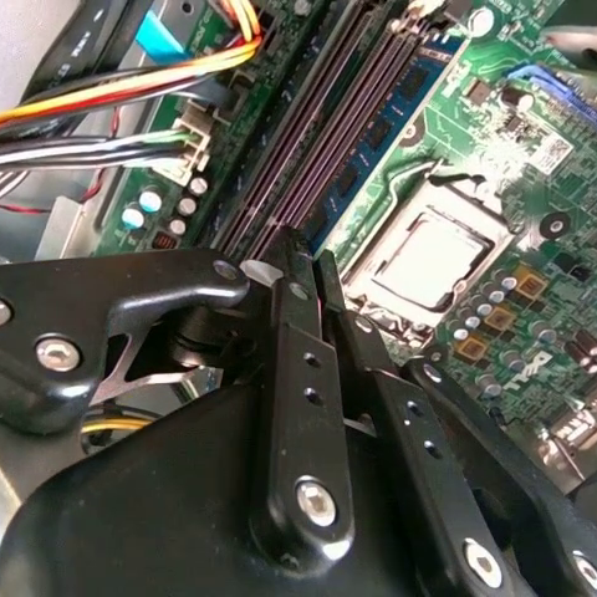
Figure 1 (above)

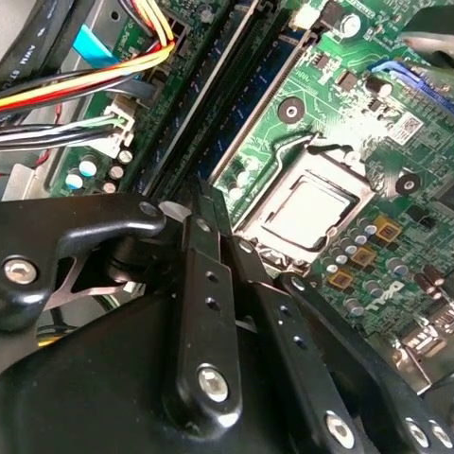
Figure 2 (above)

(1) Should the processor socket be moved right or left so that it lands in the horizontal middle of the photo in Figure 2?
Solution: Left.
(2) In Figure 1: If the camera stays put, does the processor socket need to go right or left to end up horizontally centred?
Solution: Left.
